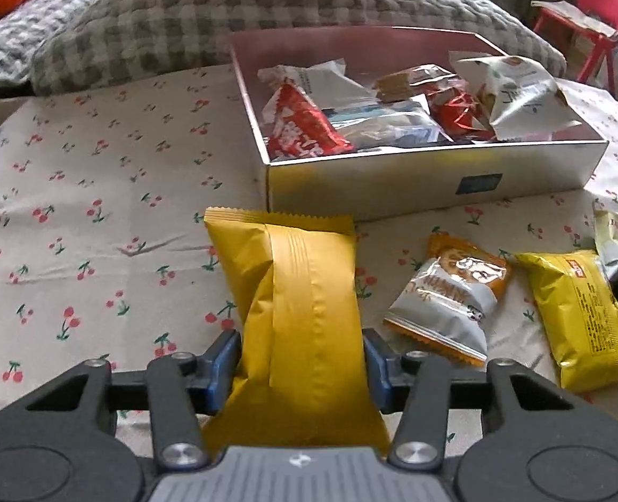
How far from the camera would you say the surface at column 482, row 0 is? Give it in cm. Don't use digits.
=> forty centimetres
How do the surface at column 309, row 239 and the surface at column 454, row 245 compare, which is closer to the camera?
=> the surface at column 309, row 239
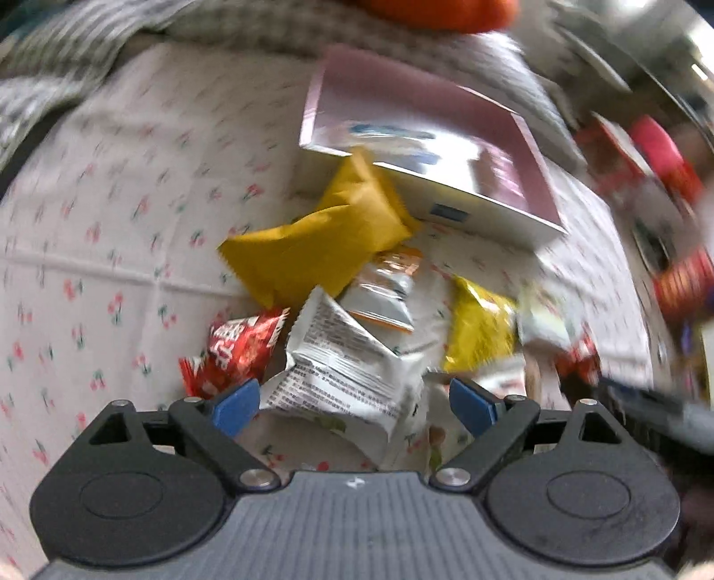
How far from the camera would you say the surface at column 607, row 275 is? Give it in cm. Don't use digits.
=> thirty-six centimetres
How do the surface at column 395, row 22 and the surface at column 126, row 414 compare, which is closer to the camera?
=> the surface at column 126, row 414
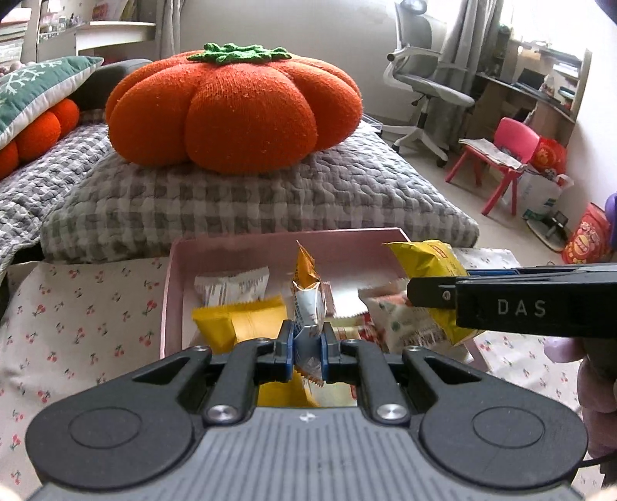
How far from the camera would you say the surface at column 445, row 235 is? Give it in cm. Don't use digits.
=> thirty-nine centimetres
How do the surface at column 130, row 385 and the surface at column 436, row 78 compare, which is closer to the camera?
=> the surface at column 130, row 385
